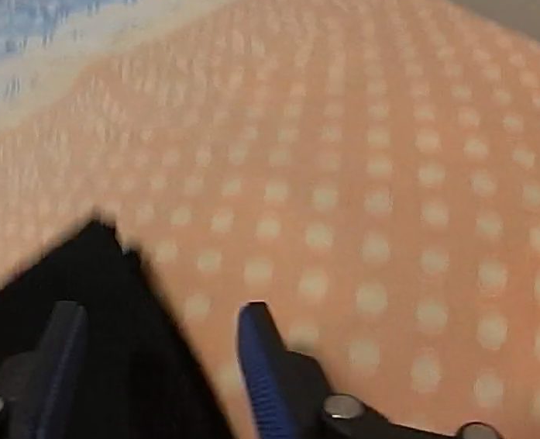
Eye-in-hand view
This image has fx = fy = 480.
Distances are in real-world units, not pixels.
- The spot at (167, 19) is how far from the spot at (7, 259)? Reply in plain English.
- Close to 10.7in.
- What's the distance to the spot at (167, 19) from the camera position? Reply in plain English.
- I'd estimate 15.9in.
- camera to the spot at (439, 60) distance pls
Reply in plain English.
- Around 9.2in.
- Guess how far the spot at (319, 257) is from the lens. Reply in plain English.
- Depth: 6.7in.
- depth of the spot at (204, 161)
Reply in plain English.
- Depth: 8.9in.
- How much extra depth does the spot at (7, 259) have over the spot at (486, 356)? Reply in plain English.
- About 4.0in.
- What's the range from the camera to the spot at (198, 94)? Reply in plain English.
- Roughly 11.1in.
